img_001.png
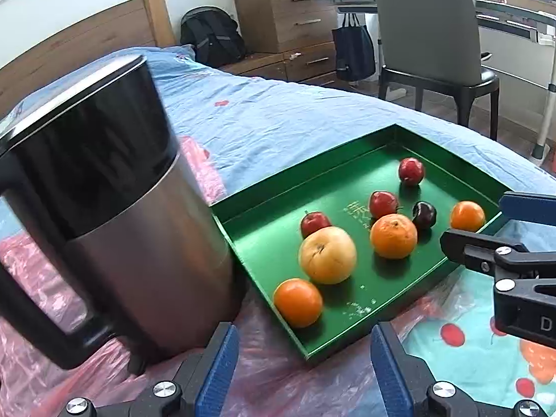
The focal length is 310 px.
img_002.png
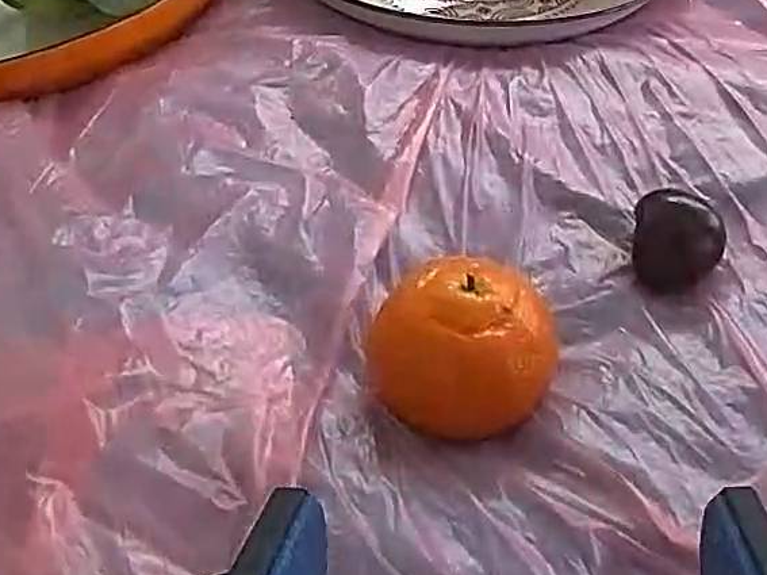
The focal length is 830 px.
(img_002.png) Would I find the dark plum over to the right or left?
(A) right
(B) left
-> (A)
